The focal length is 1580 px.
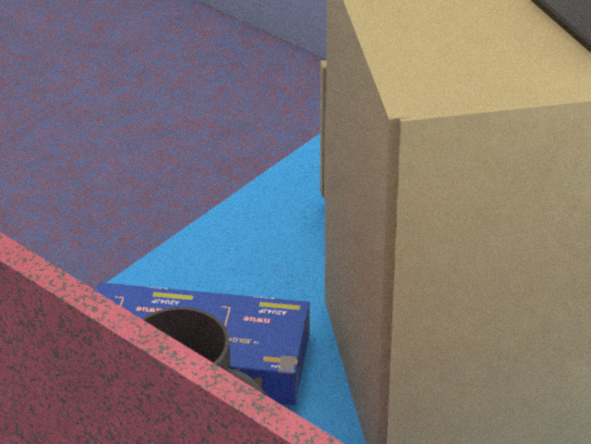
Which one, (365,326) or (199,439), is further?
(365,326)

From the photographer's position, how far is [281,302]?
4.432 feet

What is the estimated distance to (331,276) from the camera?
1354 mm

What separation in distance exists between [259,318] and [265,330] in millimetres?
16

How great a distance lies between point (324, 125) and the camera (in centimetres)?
144.5

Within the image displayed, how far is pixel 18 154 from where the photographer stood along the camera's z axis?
2.620 meters

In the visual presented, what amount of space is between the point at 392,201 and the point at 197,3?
6.481 feet

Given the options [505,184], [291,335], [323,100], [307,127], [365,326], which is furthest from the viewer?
[307,127]

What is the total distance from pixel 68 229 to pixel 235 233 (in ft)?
3.376

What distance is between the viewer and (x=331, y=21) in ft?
3.960

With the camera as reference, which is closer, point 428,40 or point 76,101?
point 428,40

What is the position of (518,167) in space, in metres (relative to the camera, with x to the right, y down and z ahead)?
(0.151, -0.036, 1.070)

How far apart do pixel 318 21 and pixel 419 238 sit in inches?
68.61

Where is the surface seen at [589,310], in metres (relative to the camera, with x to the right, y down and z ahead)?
(0.217, 0.065, 1.167)

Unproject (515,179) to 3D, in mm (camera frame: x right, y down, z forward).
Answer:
(150, -29, 1076)

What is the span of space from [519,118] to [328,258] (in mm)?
350

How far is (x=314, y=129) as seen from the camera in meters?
2.673

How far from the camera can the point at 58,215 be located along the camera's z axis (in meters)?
2.496

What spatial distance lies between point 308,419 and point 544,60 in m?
0.380

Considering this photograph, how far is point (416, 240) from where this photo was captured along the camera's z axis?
3.589 feet

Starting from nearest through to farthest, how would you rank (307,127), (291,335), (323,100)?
(291,335) < (323,100) < (307,127)

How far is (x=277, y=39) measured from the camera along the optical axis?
289.2 centimetres
